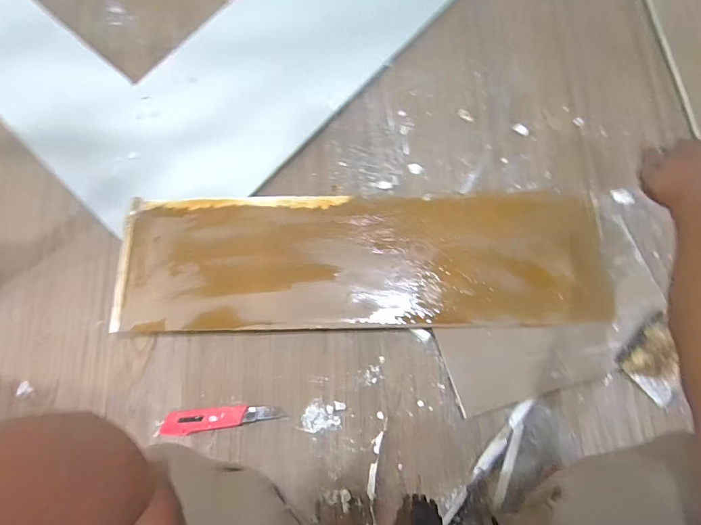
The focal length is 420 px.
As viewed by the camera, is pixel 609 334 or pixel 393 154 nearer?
pixel 609 334

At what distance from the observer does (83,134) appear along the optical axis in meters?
0.756

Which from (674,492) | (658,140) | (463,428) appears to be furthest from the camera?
(658,140)

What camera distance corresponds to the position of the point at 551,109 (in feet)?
2.466

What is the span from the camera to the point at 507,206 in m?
0.699

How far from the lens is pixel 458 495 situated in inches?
23.94

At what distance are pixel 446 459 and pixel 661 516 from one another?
384mm

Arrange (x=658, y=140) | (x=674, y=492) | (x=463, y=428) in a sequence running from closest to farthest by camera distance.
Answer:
(x=674, y=492) < (x=463, y=428) < (x=658, y=140)

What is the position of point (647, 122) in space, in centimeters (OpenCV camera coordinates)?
(52.6, -24.7, 74.9)

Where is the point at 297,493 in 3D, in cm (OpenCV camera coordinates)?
(-7.8, 33.9, 62.1)

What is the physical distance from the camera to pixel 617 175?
2.352ft

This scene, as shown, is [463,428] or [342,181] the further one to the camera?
[342,181]

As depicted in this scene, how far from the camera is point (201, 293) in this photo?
66.6 cm

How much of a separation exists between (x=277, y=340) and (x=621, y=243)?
0.574 metres

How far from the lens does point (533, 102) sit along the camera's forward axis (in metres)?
0.760

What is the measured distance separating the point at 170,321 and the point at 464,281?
1.518ft

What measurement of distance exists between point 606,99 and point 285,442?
0.811m

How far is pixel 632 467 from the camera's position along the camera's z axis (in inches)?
11.72

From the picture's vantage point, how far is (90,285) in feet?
2.302

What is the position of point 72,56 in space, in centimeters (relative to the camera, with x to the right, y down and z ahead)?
(-51.0, -37.8, 77.7)

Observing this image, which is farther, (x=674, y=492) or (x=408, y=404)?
(x=408, y=404)

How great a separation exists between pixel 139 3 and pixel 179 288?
1.964 feet

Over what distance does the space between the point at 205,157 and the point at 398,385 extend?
0.502m
